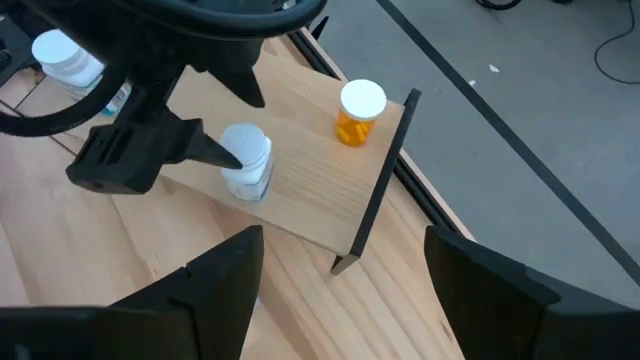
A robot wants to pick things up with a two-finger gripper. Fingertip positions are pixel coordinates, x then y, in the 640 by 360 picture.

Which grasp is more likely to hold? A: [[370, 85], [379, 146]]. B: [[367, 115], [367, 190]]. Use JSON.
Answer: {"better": "A", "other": "finger_hits_object"}

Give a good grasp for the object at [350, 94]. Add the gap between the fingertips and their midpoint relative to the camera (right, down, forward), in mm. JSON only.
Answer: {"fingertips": [[328, 105], [386, 125]], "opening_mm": 65, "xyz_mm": [42, -70, 342]}

